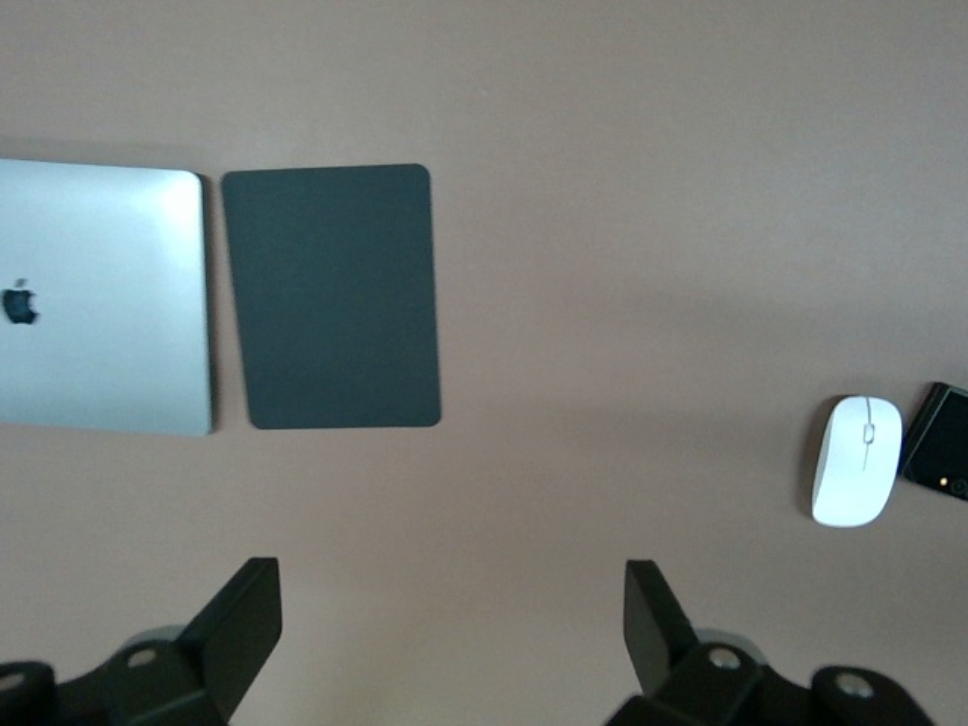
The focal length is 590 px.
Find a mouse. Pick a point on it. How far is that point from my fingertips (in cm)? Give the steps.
Where the fingertips would meet: pixel (452, 591), depth ≈ 16.4 cm
Mouse: pixel (862, 437), depth ≈ 46.1 cm
Forward = object depth - fingertip depth = 46.1 - 16.4 = 29.7 cm
Right of the fingertips ≈ 30.7 cm
Down from the fingertips ≈ -0.8 cm
Total distance = sqrt(forward^2 + right^2 + down^2) = sqrt(29.7^2 + 30.7^2 + (-0.8)^2) = 42.7 cm
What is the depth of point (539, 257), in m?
0.458
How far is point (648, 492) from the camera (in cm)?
49.9
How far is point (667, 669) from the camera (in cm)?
11.5
